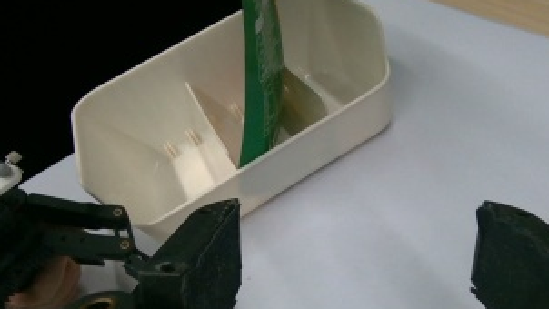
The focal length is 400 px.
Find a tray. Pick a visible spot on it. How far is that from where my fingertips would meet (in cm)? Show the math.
Where the fingertips would meet: at (350, 219), depth ≈ 11.2 cm
Tray: at (335, 115), depth ≈ 28.9 cm
Ahead = object depth - fingertip depth = 28.9 - 11.2 = 17.7 cm
Right of the fingertips ≈ 0.3 cm
Down from the fingertips ≈ -6.5 cm
Straight-line distance = sqrt(ahead^2 + right^2 + down^2) = sqrt(17.7^2 + 0.3^2 + (-6.5)^2) = 18.9 cm
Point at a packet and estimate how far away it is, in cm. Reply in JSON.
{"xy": [259, 71], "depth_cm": 24.3}
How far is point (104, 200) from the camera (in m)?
0.268
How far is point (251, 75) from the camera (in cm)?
24.1
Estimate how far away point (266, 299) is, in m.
0.269
